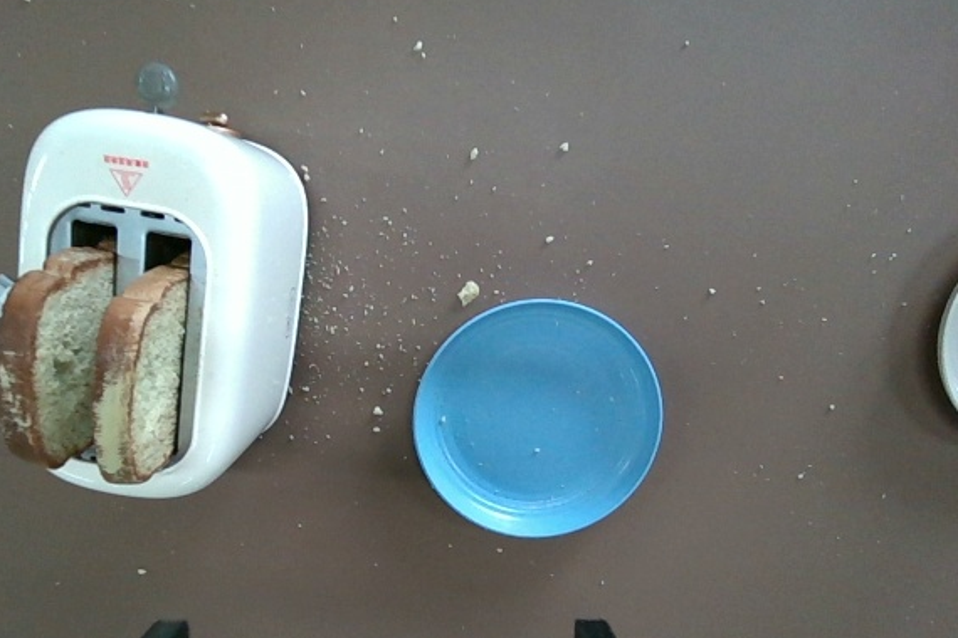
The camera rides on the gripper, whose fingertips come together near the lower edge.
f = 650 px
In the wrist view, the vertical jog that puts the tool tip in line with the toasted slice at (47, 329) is 7.7 cm up.
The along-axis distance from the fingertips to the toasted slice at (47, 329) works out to 15.3 cm.
